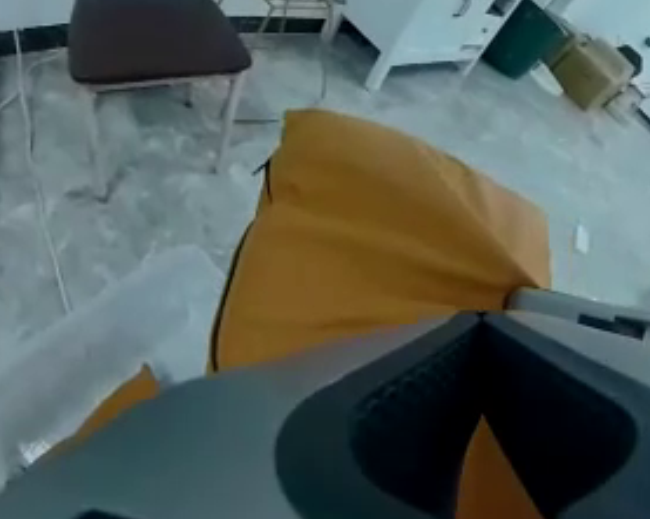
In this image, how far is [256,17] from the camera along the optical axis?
1.456m

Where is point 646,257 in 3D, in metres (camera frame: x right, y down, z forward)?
(1.943, 0.142, 1.662)

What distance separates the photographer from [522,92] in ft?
7.623

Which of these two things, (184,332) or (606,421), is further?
(184,332)

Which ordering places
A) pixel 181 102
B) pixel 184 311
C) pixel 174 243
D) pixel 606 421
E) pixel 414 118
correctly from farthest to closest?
pixel 414 118
pixel 181 102
pixel 174 243
pixel 184 311
pixel 606 421

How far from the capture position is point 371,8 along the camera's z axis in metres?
1.387

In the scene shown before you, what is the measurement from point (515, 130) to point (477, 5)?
87.6 cm

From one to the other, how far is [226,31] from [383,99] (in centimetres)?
98.5

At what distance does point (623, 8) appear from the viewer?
288.4 centimetres

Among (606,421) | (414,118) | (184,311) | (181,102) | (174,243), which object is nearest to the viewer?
(606,421)

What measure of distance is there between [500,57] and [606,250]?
183.0 centimetres

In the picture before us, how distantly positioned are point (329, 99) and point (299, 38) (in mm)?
464

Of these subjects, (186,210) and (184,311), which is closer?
(184,311)

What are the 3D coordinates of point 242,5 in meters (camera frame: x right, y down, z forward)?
(-0.446, -1.032, 1.369)

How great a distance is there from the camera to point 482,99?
1997 mm

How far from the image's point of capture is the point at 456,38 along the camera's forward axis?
158.9 centimetres

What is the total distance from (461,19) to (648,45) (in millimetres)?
4344

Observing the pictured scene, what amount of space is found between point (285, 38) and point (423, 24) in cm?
69.8

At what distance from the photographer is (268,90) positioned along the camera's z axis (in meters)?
1.395

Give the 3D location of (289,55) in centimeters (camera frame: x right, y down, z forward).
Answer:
(-22.5, -91.5, 154.9)

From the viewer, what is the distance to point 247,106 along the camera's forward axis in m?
1.319

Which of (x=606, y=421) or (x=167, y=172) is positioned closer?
(x=606, y=421)

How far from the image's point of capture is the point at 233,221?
3.584ft
